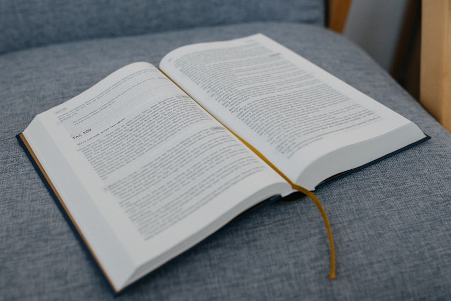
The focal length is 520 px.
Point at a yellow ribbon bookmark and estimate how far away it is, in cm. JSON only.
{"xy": [293, 186], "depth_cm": 37.8}
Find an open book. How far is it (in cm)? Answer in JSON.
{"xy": [201, 145], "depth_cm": 38.8}
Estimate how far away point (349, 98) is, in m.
0.463
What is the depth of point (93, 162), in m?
0.399
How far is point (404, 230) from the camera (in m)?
0.378
